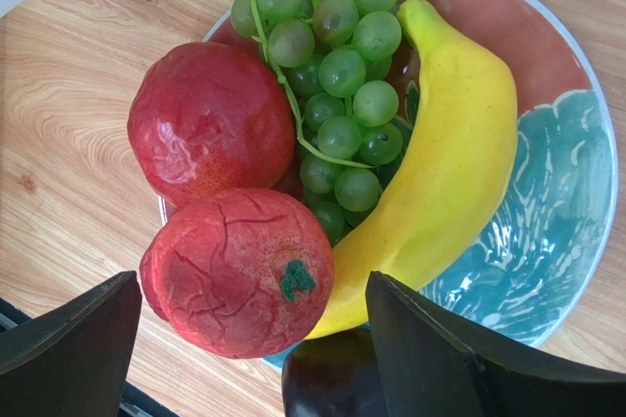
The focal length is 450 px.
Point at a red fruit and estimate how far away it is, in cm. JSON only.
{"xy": [235, 269], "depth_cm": 13.9}
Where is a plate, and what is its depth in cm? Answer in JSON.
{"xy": [514, 282], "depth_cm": 20.8}
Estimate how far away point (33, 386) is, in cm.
7.9
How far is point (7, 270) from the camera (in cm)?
37.5
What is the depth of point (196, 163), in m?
0.18
